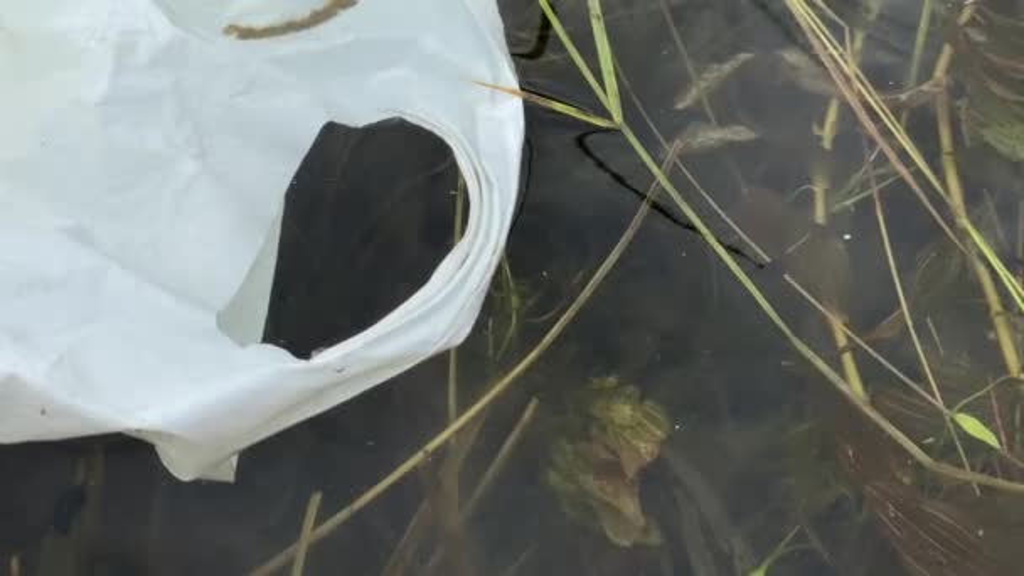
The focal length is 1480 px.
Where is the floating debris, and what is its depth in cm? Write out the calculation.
Location: (608, 460)
Opposite edges: (607, 536), (610, 378)
Size in the image = √((610 - 607)² + (536 - 378)²) = 158 px
Physical size ≈ 6.5 cm
Distance from the camera = focal length × physical size / size in the image = 1480 × 6.5 / 158 = 60.9 cm
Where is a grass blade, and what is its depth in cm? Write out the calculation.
Location: (556, 106)
Opposite edges: (477, 83), (617, 125)
Size in the image = √((617 - 477)² + (125 - 83)²) = 146 px
Physical size ≈ 6.2 cm
Distance from the camera = focal length × physical size / size in the image = 1480 × 6.2 / 146 = 62.8 cm
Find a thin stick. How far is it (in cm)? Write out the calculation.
Location: (912, 325)
Opposite edges: (874, 194), (979, 494)
Size in the image = √((979 - 874)² + (494 - 194)²) = 318 px
Physical size ≈ 13.4 cm
Distance from the camera = focal length × physical size / size in the image = 1480 × 13.4 / 318 = 62.4 cm
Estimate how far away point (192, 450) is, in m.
0.532
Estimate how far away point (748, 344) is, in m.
0.619
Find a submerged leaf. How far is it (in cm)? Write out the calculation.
Location: (709, 80)
Opposite edges: (674, 106), (750, 53)
Size in the image = √((750 - 674)² + (106 - 53)²) = 93 px
Physical size ≈ 4.1 cm
Distance from the camera = focal length × physical size / size in the image = 1480 × 4.1 / 93 = 65.2 cm
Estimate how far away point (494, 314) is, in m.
0.615
